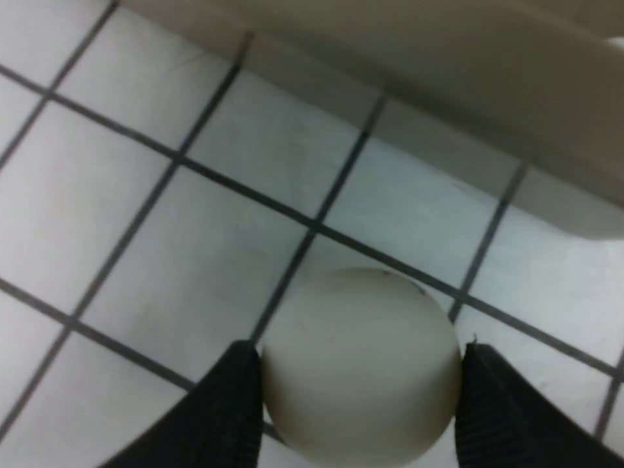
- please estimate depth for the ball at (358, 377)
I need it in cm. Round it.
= 10
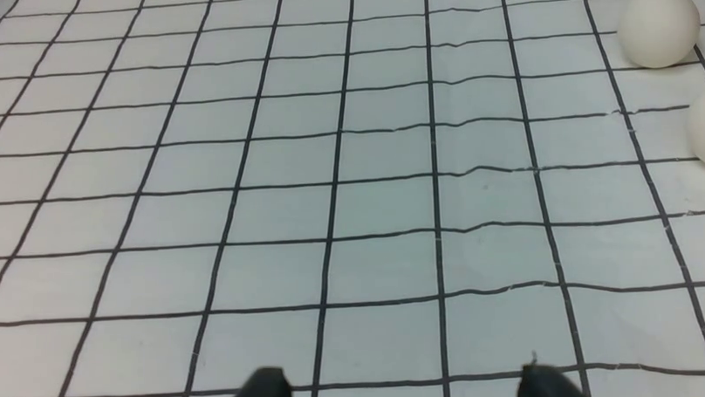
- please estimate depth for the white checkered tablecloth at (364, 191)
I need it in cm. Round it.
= 36
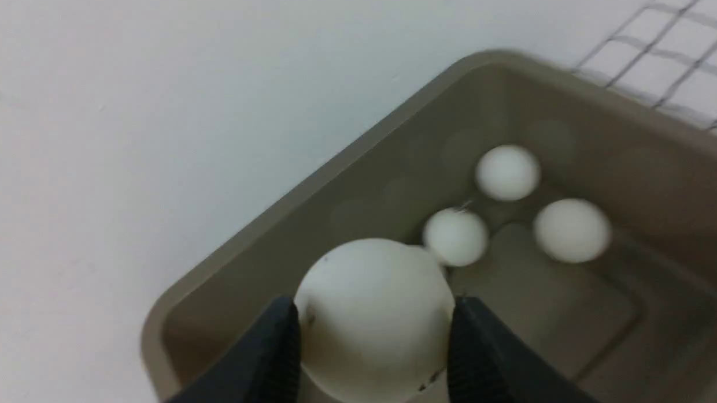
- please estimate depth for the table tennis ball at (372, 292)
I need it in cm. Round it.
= 12
